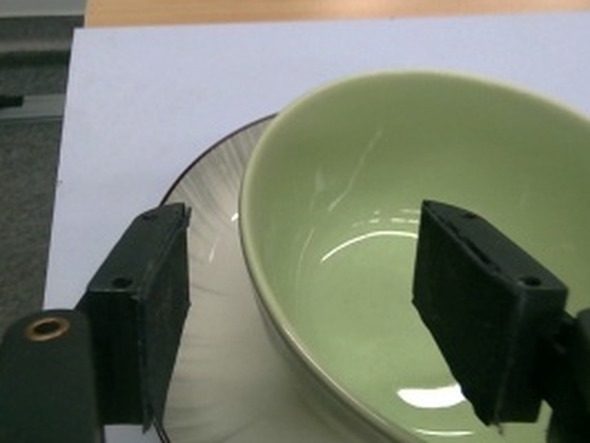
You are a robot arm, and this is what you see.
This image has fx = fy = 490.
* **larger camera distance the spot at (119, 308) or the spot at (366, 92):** spot at (366, 92)
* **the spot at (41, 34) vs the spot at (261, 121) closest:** spot at (261, 121)
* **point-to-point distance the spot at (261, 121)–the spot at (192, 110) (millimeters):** 62
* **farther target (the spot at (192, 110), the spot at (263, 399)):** spot at (192, 110)
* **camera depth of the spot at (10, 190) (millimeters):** 985
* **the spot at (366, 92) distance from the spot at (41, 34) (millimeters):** 1313
